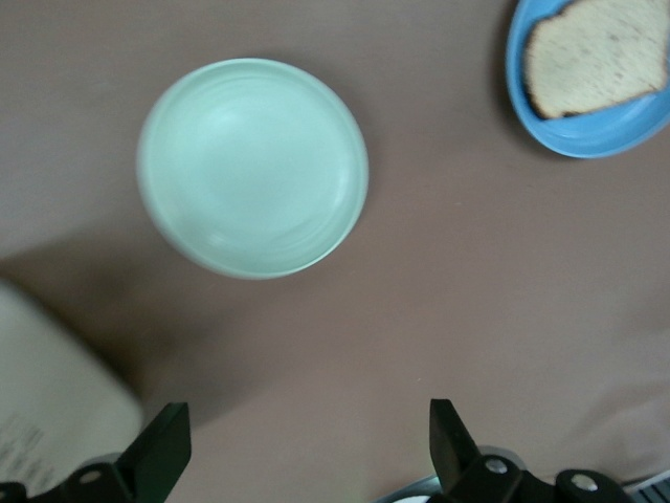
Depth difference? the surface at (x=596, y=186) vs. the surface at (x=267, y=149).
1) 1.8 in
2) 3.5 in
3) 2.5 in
3
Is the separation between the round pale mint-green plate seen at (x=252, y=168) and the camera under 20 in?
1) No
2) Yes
2
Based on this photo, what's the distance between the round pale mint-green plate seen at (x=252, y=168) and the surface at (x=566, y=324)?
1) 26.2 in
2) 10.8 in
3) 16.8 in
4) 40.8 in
3
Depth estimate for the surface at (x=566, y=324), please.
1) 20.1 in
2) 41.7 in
1
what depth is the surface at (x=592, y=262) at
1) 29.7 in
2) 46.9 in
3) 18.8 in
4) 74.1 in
3
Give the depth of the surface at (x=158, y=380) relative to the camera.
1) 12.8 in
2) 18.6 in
2
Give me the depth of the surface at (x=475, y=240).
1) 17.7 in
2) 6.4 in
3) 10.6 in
1
